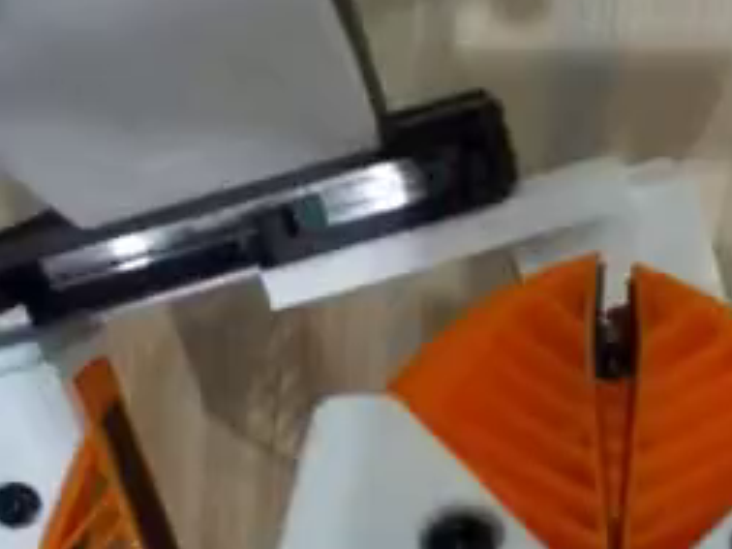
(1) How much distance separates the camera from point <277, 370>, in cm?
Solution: approximately 41.6 centimetres
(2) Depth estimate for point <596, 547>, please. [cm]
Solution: approximately 13.7 centimetres
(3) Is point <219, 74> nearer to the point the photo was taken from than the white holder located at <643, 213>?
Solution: yep
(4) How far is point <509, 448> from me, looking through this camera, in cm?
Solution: approximately 15.8 centimetres
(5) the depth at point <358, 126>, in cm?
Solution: approximately 19.4 centimetres
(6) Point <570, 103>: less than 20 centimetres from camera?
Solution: nope
